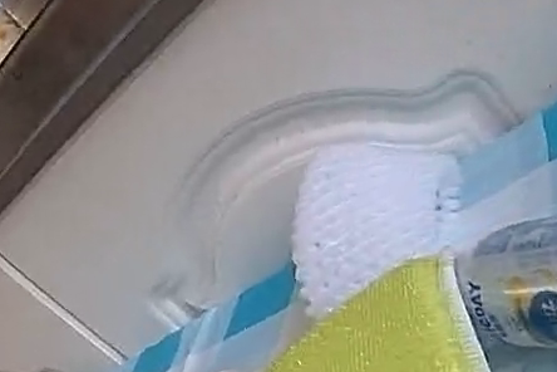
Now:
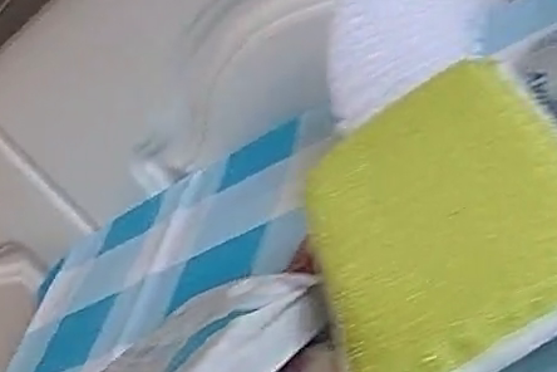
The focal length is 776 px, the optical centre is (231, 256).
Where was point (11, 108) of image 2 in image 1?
[38, 249]
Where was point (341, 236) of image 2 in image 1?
out of view
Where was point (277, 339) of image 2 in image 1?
out of view
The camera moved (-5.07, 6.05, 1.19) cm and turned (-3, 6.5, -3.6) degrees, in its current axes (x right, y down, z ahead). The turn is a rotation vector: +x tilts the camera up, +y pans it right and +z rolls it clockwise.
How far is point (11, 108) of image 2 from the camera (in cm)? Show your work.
Same point in image 1: (38, 249)
Lens distortion: too large to triangulate
Depth by eye ≈ 50.5 cm
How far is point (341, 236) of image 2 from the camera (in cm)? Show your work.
Same point in image 1: out of view, so can't triangulate
Depth by eye ≈ 23.3 cm
